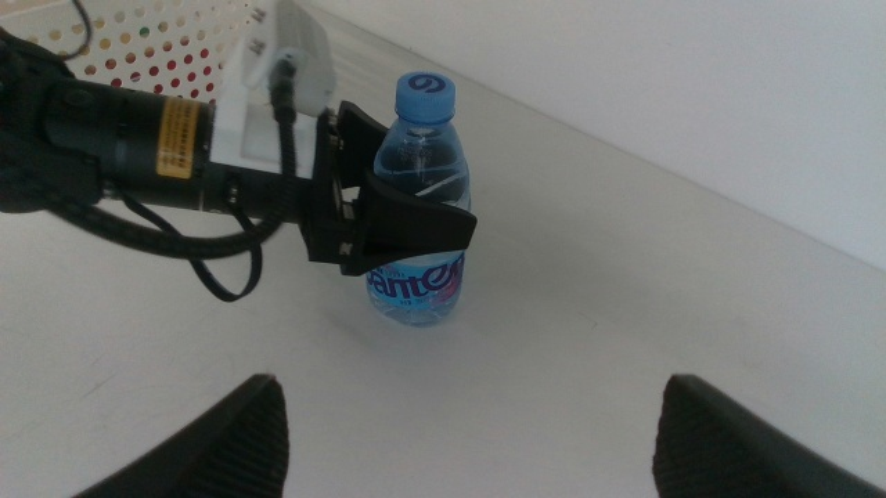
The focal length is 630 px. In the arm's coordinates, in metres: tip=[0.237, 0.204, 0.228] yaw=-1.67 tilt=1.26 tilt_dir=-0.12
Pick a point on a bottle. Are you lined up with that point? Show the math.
Bottle: at (413, 285)
Going straight down, the gripper lands: below the picture
Offset right in the picture ≈ -0.015 m
Offset up in the picture ≈ 0.211 m
Picture right, in the arm's axes = (cos(yaw), sin(yaw)) = (cos(-1.67), sin(-1.67)) = (-0.099, -0.995)
Picture up, in the arm's axes = (-sin(yaw), cos(yaw)) = (0.995, -0.099)
Move = offset right * picture right + offset up * picture up = -0.015 * (-0.099, -0.995) + 0.211 * (0.995, -0.099) = (0.211, -0.006) m
Target = tip + move = (0.237, 0.204) + (0.211, -0.006) = (0.448, 0.198) m
Length of the move = sqrt(0.211^2 + (-0.006)^2) = 0.211 m
Lined up (within 0.02 m)? 0.211 >= 0.02, so no
